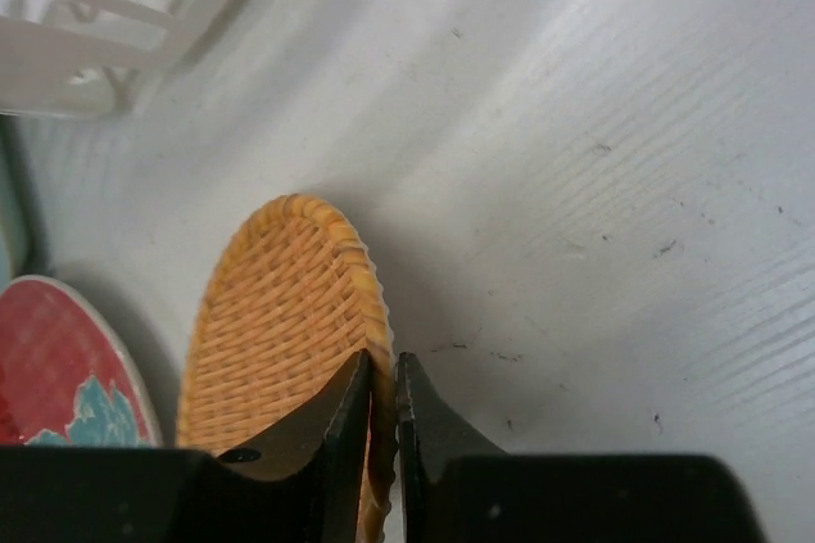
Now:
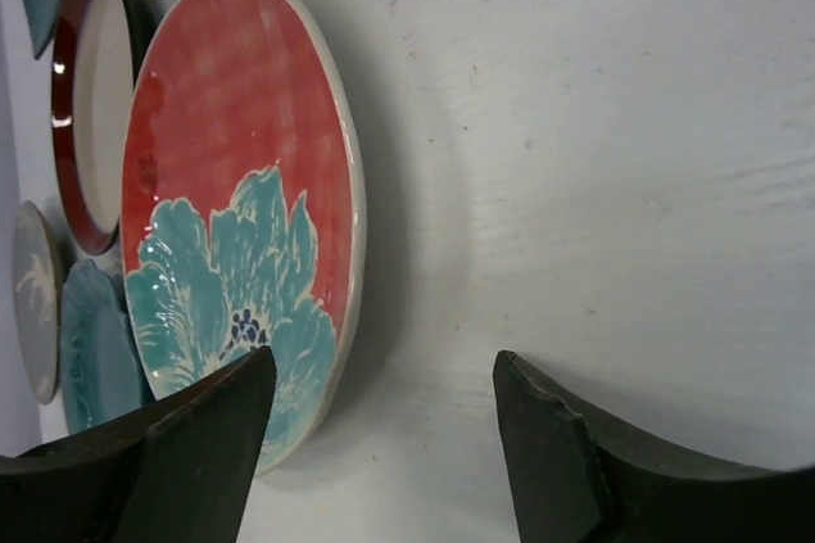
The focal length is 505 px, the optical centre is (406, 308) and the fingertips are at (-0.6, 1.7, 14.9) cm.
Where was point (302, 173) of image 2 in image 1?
[107, 370]
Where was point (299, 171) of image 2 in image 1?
[105, 370]
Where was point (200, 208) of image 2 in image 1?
[57, 429]
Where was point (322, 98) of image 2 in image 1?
[94, 326]
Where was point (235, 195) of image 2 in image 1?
[76, 407]
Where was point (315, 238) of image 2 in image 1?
[129, 403]
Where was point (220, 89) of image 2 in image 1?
[40, 347]
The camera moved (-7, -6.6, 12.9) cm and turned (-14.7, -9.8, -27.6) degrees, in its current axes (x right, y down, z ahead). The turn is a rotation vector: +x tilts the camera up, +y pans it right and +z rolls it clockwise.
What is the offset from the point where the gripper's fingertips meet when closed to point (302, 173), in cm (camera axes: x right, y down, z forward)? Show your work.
Match in image 1: (107, 370)
Lens distortion: too large to triangulate
Depth ≈ 19.4 cm
Right of the camera = (x − centre x) × depth ÷ focal length = (302 − 406) × 19.4 ÷ 505 = -4.0 cm
Down from the camera = (y − centre y) × depth ÷ focal length = (173 − 308) × 19.4 ÷ 505 = -5.2 cm
Offset = (right, down, depth) − fingertips = (-4.0, -5.2, 19.4) − (-0.6, 1.7, 14.9) = (-3.4, -6.9, 4.5) cm
Between the fingers? no
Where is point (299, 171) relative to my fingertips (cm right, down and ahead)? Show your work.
Match in image 1: (105, 370)
Lens distortion: too large to triangulate
Depth ≈ 19.5 cm
Right of the camera = (x − centre x) × depth ÷ focal length = (299 − 406) × 19.5 ÷ 505 = -4.1 cm
Down from the camera = (y − centre y) × depth ÷ focal length = (171 − 308) × 19.5 ÷ 505 = -5.3 cm
Offset = (right, down, depth) − fingertips = (-4.1, -5.3, 19.5) − (-0.6, 1.7, 14.9) = (-3.5, -7.0, 4.6) cm
Between the fingers? no
